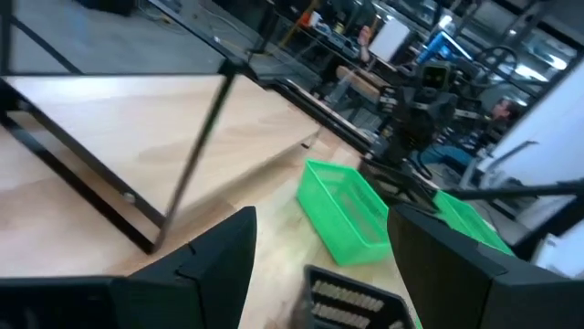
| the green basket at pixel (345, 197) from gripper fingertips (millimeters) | 383 |
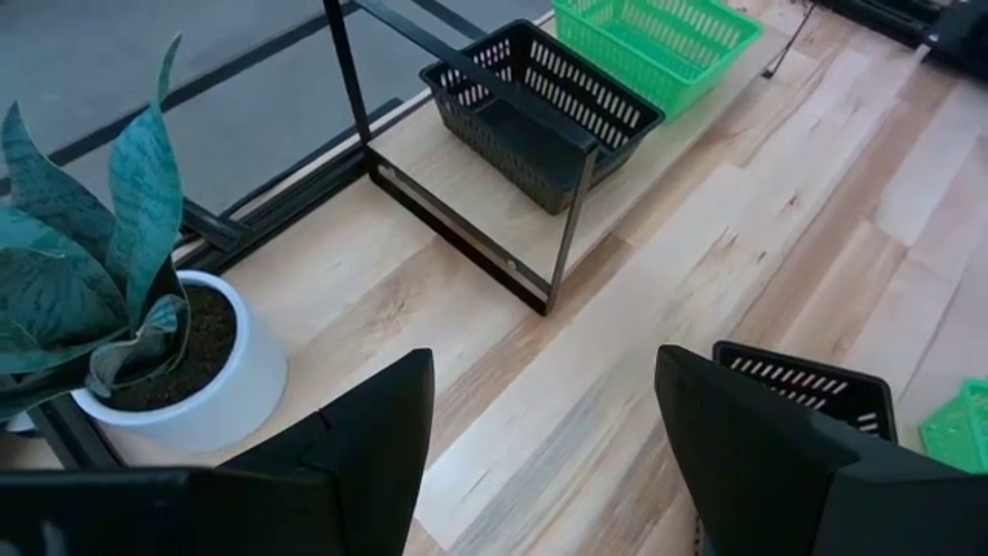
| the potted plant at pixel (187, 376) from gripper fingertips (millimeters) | 260 |
